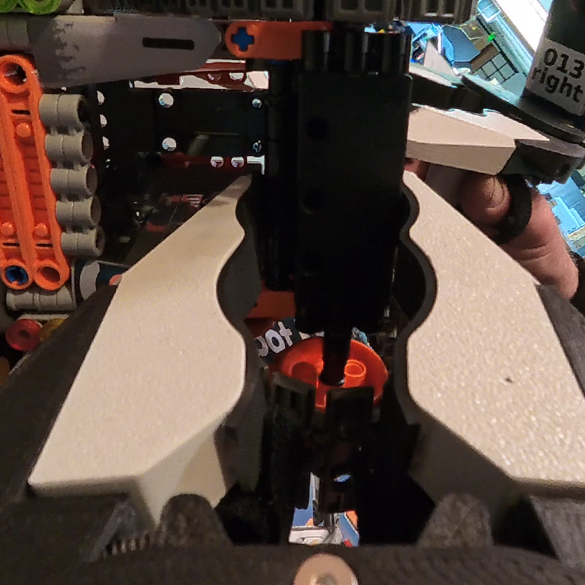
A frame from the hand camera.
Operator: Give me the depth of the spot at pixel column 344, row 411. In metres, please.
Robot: Looks like 0.123 metres.
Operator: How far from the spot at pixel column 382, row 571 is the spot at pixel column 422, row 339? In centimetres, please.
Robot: Estimated: 3.6 centimetres.
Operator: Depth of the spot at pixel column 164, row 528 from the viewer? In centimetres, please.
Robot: Roughly 6.2 centimetres from the viewpoint.
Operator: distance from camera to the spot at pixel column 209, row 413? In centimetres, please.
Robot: The depth is 7.3 centimetres.
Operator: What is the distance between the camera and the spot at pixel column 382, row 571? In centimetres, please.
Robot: Its depth is about 5.4 centimetres.
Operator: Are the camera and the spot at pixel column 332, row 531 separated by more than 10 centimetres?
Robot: Yes
